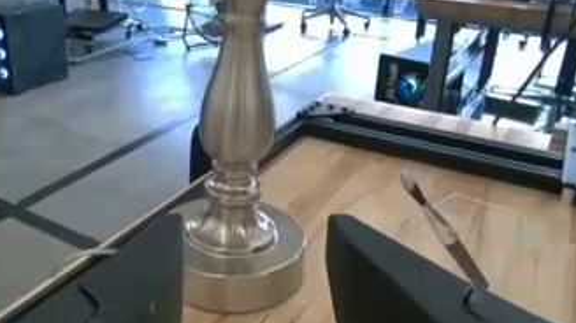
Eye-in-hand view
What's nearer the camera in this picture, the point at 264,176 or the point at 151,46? Should be the point at 264,176.
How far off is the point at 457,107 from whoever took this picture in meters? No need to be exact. The camera is 2.5 m from the point at 457,107.
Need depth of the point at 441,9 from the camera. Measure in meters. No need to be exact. Around 1.9 m.
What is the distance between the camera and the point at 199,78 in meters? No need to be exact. Roughly 3.8 m from the viewpoint.
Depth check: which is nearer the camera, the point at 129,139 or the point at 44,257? The point at 44,257 is the nearer one.
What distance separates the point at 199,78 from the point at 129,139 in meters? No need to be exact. Roughly 1.1 m in a straight line.
